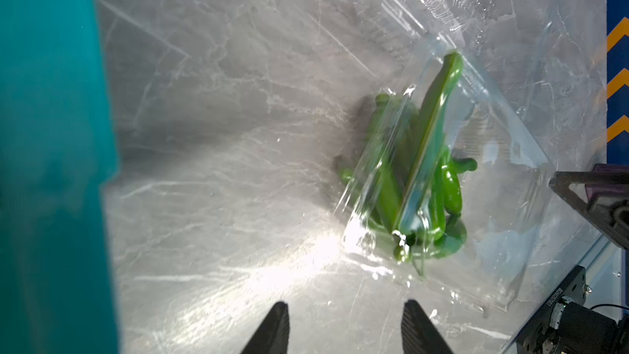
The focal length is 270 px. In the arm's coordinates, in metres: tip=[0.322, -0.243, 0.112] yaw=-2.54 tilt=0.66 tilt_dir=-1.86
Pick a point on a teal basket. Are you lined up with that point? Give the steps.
Teal basket: at (46, 349)
Spot straight below the gripper: (273, 236)
Gap right in the picture ≈ -0.107 m
Gap up in the picture ≈ -0.032 m
Picture right, in the arm's axes = (cos(yaw), sin(yaw)) = (cos(-2.54), sin(-2.54)) = (-0.824, -0.566)
Picture up, in the arm's axes = (-sin(yaw), cos(yaw)) = (0.566, -0.824)
Move = gap right × picture right + gap up × picture up = -0.107 × (-0.824, -0.566) + (-0.032) × (0.566, -0.824) = (0.070, 0.087) m
Goal = tip + move = (0.322, -0.243) + (0.070, 0.087) = (0.392, -0.156) m
Distance to move = √(0.070² + 0.087²) = 0.112 m
Lined up (within 0.02 m)? 0.112 ≥ 0.02, so no
